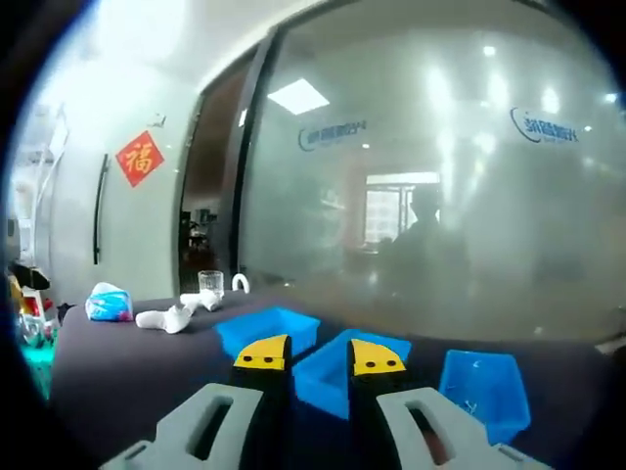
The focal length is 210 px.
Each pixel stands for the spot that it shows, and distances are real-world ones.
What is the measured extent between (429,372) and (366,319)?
0.264 m

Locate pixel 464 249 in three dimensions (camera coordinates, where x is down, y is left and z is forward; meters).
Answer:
(0.018, -0.314, 0.391)

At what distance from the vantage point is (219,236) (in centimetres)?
80.2

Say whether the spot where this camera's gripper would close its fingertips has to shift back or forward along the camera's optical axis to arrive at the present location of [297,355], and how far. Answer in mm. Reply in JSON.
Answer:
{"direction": "forward", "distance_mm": 198}

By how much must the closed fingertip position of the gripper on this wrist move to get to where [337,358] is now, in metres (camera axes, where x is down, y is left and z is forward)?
(0.132, -0.011, 0.165)

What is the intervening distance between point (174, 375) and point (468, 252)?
0.599 metres

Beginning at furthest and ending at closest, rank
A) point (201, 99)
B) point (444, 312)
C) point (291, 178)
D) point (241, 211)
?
point (201, 99) > point (241, 211) > point (291, 178) > point (444, 312)

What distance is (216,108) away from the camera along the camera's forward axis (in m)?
1.130

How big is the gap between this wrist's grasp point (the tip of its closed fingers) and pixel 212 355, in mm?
288

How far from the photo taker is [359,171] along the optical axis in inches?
20.86

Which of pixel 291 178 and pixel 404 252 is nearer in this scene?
pixel 404 252

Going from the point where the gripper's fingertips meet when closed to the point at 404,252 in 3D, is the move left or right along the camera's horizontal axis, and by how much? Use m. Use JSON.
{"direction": "right", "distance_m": 0.180}

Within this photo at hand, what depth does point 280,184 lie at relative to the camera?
0.684 m

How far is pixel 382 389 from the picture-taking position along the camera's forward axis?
60 millimetres

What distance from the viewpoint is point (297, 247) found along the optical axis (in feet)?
2.105

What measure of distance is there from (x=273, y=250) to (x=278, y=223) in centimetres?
9.3

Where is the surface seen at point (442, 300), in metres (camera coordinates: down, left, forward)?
(0.137, -0.276, 0.415)

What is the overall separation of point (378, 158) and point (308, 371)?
0.497 m

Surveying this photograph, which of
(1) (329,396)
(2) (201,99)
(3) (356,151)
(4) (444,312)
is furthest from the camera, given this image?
(2) (201,99)

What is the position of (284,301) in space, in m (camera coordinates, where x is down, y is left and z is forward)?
(0.191, 0.127, 0.634)

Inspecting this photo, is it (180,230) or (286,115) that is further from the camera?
(180,230)

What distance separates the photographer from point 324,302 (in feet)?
1.938

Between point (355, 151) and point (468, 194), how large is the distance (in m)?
0.318

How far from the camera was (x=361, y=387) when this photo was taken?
63mm

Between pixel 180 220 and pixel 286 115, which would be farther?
pixel 180 220

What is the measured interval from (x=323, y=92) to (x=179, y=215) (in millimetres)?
1378

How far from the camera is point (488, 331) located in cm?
34.0
